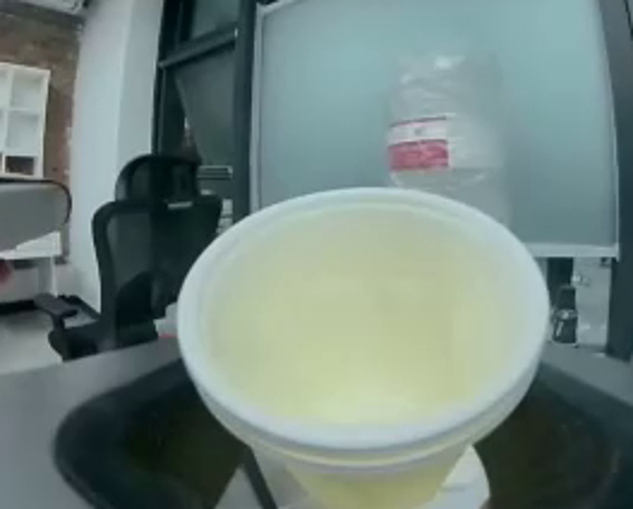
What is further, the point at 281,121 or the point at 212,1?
the point at 212,1

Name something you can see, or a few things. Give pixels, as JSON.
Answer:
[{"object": "cup", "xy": [360, 332]}]

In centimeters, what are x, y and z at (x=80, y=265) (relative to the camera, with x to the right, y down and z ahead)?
(-187.8, 16.4, 275.6)

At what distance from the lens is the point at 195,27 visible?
2.118 m

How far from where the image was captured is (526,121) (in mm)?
1022

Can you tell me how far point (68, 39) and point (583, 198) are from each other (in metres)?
3.679

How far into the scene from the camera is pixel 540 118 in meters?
0.991

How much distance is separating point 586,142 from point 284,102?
1.311 metres

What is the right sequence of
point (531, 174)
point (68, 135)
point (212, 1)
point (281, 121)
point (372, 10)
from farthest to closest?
point (68, 135) > point (212, 1) > point (281, 121) > point (372, 10) > point (531, 174)

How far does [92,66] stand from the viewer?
232.3 cm

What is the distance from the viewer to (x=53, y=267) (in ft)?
7.741

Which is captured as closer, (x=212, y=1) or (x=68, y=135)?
(x=212, y=1)

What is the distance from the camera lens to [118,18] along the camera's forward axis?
2.011 metres

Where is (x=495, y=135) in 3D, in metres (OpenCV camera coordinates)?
(0.335, -0.212, 0.599)

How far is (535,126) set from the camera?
1008mm

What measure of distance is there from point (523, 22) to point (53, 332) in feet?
6.614

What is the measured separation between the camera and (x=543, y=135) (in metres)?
1.001

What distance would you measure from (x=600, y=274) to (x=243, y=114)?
5.546ft
